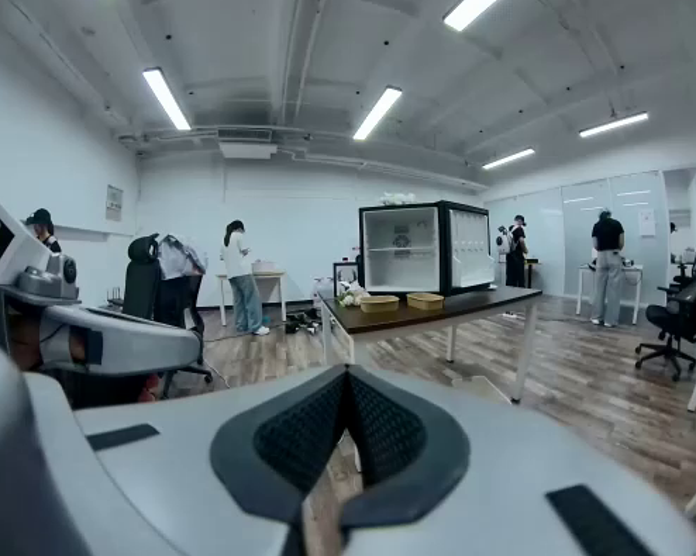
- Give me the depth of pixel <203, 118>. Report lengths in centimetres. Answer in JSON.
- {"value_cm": 272.4}
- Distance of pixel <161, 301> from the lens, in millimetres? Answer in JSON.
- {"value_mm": 1175}
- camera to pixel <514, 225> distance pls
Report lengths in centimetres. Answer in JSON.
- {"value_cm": 344.3}
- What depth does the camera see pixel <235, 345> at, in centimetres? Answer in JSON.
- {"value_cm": 230.1}
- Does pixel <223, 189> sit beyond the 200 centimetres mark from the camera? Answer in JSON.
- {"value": true}
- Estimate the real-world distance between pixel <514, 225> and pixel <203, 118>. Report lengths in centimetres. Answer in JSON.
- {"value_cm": 610.5}
